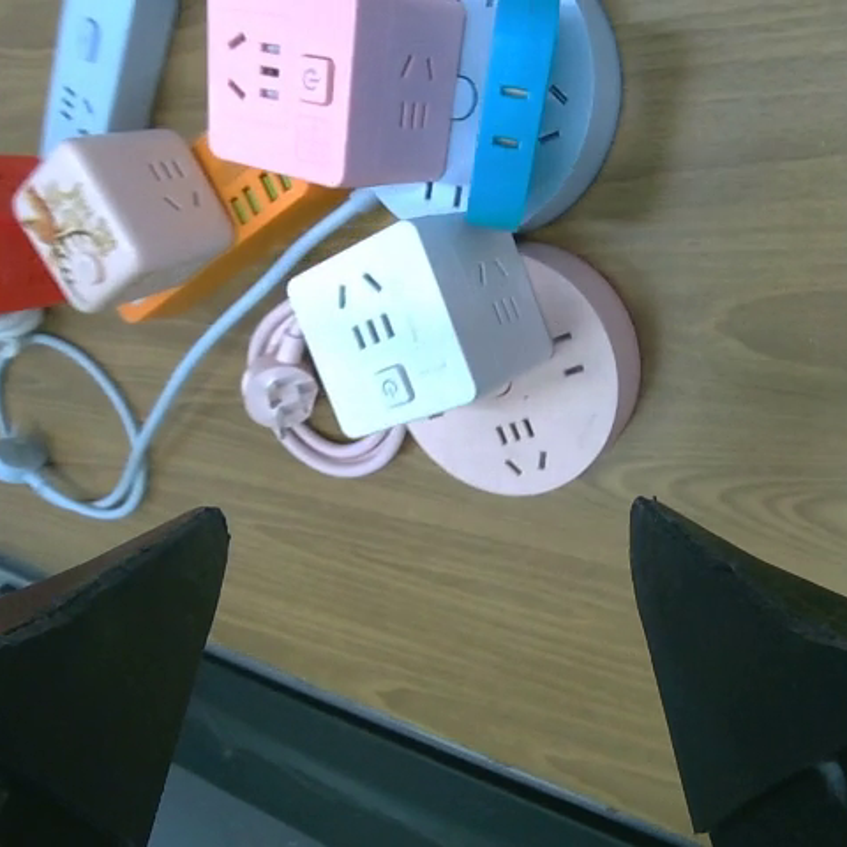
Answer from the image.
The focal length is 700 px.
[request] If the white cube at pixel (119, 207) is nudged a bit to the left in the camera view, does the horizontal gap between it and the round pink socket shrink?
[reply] no
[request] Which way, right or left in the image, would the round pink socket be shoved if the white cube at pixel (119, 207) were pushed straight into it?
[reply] right
